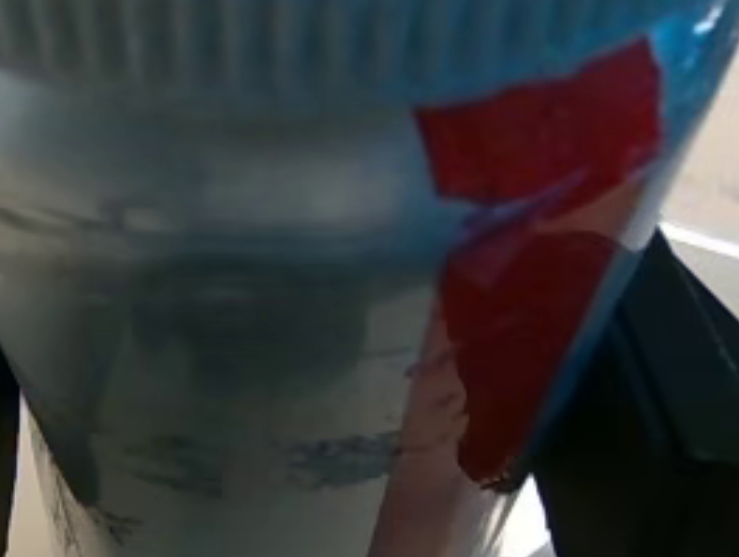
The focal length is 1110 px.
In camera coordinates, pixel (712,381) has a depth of 3.5 inches.
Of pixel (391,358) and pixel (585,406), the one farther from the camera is pixel (585,406).
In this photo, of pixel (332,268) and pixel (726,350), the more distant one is pixel (726,350).
